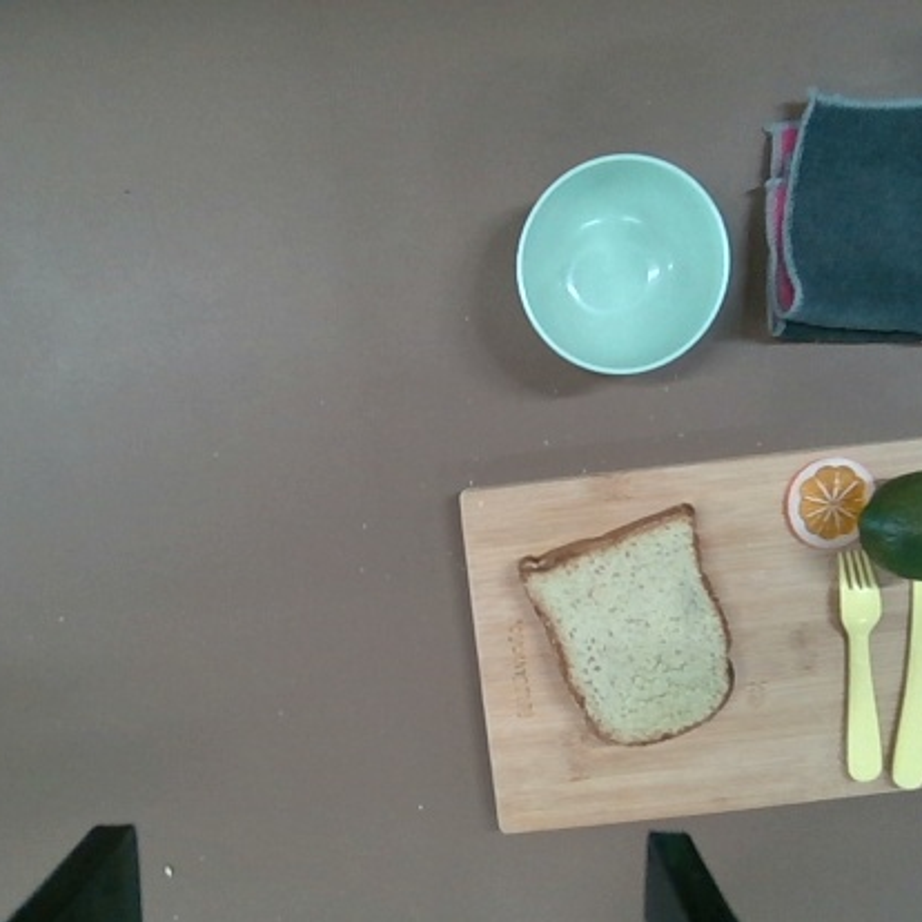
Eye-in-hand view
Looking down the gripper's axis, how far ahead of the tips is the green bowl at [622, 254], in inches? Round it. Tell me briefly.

15 inches forward.

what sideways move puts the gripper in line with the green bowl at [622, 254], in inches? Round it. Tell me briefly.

About 4 inches right, I think.

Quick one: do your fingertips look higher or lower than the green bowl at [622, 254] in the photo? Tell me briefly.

In the photo, the fingertips appear lower than the green bowl at [622, 254].

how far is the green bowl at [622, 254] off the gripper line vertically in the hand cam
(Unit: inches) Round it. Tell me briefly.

Estimate: 7 inches up.

